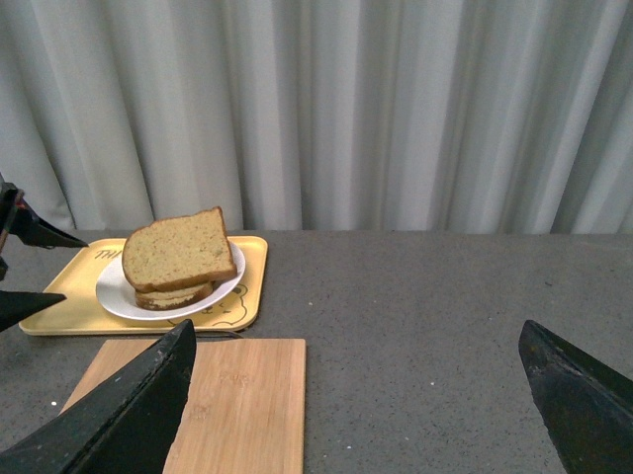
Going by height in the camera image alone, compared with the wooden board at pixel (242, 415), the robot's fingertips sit higher.
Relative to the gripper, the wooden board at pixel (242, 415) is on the left.
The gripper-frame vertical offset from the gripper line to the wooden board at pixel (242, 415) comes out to 26.4 centimetres down.
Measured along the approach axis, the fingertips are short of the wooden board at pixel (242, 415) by 16.7 centimetres.
